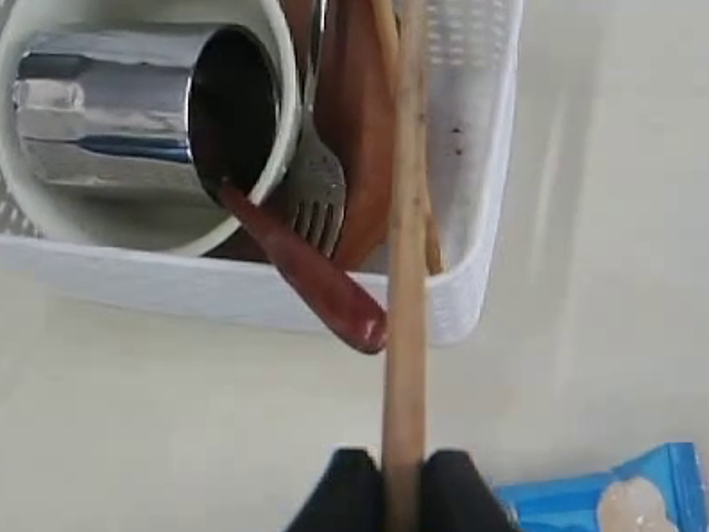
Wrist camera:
the brown plate @ (358, 95) observed depth: 0.344 m
camera range to the fork @ (323, 169): 0.343 m
the point at (518, 326) distance from lens: 0.348 m
farther from lens, the point at (478, 266) or the point at (54, 425): the point at (54, 425)
the point at (344, 45) depth estimate: 0.344 m
farther object (the point at (17, 111) | the point at (450, 72)): the point at (450, 72)
